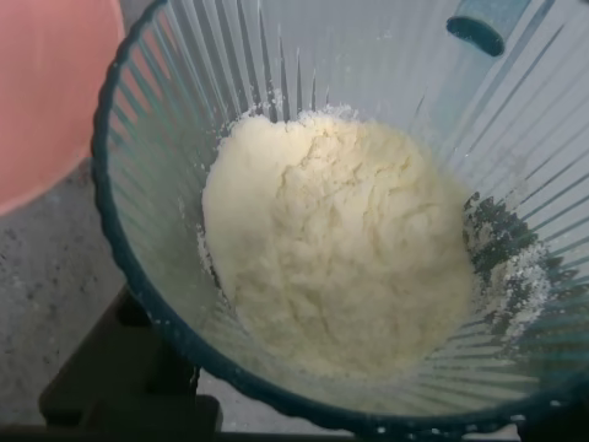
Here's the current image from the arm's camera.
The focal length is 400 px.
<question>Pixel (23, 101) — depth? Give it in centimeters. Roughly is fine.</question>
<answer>Around 17 centimeters.</answer>
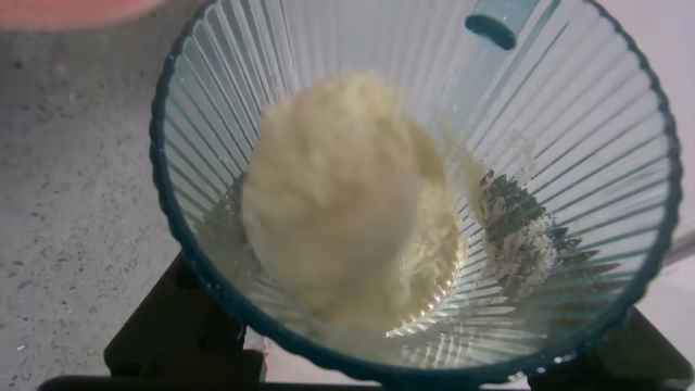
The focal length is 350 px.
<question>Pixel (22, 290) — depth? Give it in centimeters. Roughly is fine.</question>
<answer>Around 18 centimeters.</answer>
